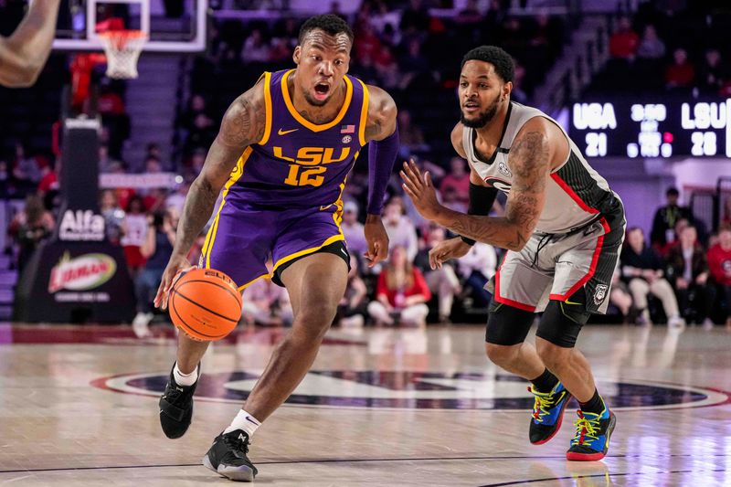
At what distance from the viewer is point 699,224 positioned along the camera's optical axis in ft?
96.1

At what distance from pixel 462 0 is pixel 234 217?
31550mm

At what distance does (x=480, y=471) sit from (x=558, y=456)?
972 millimetres

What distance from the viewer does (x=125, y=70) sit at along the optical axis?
2236 centimetres

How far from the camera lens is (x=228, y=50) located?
36838 mm

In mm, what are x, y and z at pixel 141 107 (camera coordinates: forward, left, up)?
(37045, 4152, 2520)

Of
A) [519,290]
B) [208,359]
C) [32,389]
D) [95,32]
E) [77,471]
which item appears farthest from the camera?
[95,32]

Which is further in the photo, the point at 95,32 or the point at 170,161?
the point at 170,161

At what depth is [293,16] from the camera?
38291mm

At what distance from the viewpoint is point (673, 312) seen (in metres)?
26.7

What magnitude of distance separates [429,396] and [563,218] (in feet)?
12.4

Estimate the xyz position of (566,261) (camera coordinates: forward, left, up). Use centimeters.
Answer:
(967, -97, -9)

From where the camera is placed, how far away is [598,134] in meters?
27.0

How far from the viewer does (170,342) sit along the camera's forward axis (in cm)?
2009

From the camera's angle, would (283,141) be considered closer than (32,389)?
Yes

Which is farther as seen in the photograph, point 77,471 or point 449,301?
point 449,301

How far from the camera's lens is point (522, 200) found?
8.81 metres

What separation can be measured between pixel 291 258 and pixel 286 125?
1.97 feet

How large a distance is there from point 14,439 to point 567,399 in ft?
9.07

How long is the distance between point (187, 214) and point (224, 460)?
121cm

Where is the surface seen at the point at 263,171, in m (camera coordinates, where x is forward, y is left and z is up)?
(9.25, 0.47, 0.33)

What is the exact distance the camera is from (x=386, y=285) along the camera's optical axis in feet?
83.8

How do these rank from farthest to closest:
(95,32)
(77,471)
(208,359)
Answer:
(95,32), (208,359), (77,471)
